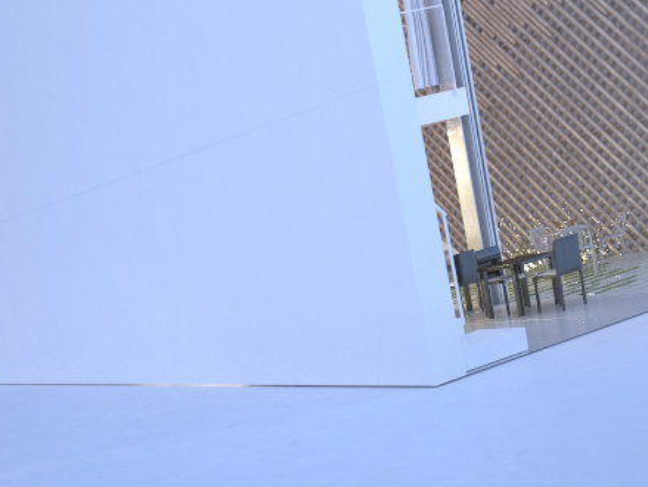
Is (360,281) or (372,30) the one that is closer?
(372,30)

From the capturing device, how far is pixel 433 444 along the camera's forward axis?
4.83 meters

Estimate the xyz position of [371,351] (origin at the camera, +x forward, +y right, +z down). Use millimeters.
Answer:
(6542, 248, 550)

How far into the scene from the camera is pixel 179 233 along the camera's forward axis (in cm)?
810

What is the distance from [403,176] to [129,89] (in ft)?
8.89

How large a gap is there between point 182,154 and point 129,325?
70.4 inches

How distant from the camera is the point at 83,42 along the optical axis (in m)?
8.63

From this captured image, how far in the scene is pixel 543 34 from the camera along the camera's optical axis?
34.1 ft

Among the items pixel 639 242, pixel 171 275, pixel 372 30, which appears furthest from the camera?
pixel 639 242

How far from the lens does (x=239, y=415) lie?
6726mm

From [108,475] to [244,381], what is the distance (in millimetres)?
2069

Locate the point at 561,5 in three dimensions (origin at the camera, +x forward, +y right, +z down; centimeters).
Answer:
(1029, 177, -165)

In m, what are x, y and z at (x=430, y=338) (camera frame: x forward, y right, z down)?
(6.12, 0.52, 0.45)

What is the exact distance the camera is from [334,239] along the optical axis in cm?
662

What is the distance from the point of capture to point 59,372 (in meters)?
10.7

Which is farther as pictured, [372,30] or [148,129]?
[148,129]

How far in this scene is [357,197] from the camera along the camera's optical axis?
6.37 meters

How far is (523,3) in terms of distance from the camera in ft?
34.4

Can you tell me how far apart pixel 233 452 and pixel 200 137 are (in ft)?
8.01

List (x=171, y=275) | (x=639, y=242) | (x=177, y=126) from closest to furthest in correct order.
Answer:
1. (x=177, y=126)
2. (x=171, y=275)
3. (x=639, y=242)

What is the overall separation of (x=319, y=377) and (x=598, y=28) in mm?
4181

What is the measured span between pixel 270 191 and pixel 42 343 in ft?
14.8
